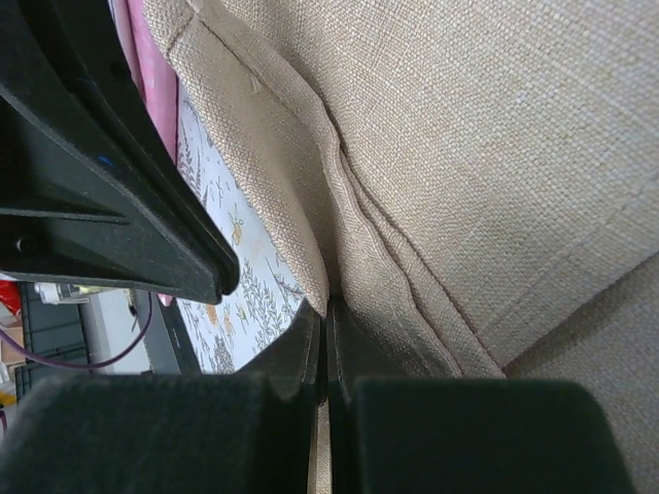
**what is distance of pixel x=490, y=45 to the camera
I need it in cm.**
Its depth is about 8.6 centimetres.

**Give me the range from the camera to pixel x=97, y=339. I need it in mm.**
Maybe 2074 millimetres.

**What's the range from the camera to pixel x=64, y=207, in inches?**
4.9 inches from the camera.

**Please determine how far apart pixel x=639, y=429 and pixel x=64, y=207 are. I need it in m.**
It comes to 0.157 metres.

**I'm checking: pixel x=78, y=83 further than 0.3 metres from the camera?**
Nope

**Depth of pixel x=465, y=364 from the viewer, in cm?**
Pixel x=465, y=364 sits about 10.7 centimetres away.

